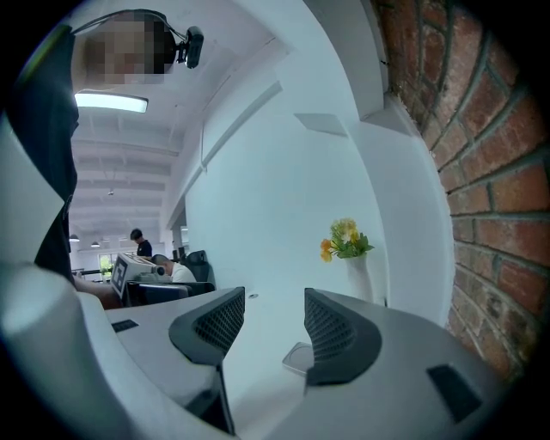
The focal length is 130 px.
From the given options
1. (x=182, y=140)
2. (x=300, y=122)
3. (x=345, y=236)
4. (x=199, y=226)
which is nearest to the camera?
(x=345, y=236)

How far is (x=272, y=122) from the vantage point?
725 millimetres

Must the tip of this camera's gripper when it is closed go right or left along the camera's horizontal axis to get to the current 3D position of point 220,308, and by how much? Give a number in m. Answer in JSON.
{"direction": "left", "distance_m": 0.031}

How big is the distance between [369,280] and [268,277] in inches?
23.13

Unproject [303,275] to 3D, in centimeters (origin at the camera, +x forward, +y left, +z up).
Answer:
(62.5, -14.2, -27.9)

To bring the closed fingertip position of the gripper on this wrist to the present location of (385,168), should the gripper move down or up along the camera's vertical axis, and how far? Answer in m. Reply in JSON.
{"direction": "up", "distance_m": 0.199}

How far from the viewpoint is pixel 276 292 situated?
74.3 cm

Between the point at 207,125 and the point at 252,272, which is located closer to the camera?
the point at 252,272

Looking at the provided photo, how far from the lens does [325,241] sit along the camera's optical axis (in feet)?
1.20

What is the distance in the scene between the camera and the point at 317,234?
22.74 inches

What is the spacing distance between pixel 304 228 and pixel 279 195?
0.757 feet

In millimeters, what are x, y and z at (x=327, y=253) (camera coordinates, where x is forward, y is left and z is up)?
(359, -152, -98)

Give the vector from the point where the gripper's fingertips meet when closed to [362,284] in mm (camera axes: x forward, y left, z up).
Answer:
(224, -271, -144)

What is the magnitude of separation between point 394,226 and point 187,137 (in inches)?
113.00

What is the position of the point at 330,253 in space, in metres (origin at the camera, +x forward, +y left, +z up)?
(0.361, -0.161, -0.096)

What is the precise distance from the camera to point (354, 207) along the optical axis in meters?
0.47

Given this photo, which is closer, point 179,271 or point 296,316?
point 296,316

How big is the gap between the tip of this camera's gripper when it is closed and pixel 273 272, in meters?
0.70

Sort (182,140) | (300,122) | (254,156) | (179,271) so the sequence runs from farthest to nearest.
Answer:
(182,140) → (179,271) → (254,156) → (300,122)

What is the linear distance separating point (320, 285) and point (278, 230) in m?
0.36

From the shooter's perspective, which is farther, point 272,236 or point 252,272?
point 252,272

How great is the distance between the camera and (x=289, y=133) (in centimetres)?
65.5

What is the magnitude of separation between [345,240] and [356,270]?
0.10 m

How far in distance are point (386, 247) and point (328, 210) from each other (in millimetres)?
284

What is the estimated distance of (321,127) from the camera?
50.3 cm

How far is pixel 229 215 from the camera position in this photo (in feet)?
3.38

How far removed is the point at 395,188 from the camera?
274 millimetres
